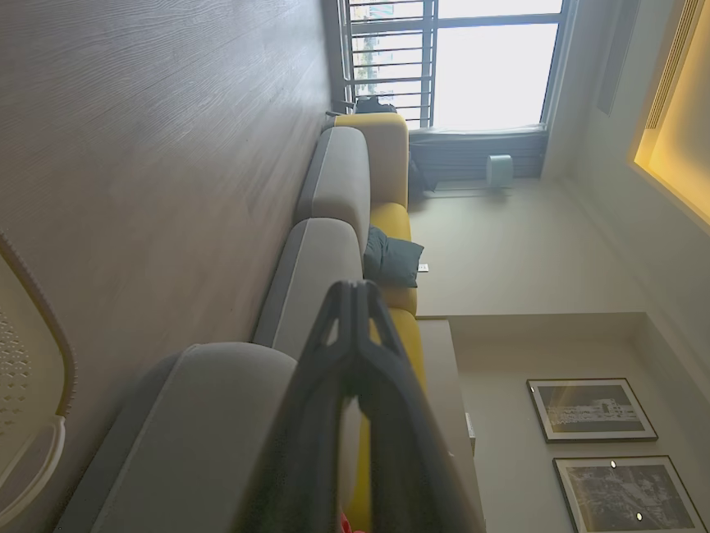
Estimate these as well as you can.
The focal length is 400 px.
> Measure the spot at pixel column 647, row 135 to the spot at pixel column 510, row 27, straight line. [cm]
139.4 cm.
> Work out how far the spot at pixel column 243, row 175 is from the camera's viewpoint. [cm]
134.7 cm.
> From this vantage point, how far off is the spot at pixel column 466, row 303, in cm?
253.1 cm.
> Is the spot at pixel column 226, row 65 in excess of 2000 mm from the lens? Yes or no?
No.
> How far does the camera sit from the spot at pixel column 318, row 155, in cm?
233.2 cm.
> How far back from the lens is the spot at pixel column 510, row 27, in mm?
3144 mm.
